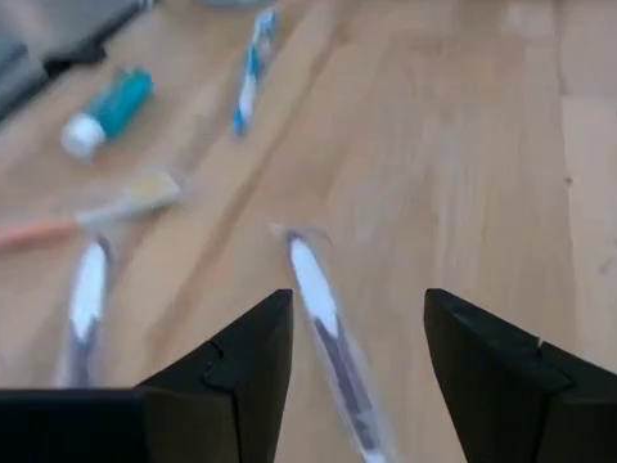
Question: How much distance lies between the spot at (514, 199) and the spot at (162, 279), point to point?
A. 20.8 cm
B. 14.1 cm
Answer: A

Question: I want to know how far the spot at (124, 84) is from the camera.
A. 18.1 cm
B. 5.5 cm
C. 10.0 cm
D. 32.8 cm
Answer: D

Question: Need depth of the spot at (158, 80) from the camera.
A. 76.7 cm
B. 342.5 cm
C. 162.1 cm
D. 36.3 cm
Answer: D

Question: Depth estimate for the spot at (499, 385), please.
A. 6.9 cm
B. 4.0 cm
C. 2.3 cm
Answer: A

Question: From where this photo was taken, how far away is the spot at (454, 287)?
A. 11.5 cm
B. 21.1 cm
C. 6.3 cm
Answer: B

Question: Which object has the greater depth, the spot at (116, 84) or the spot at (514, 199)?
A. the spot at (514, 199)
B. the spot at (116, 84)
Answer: B

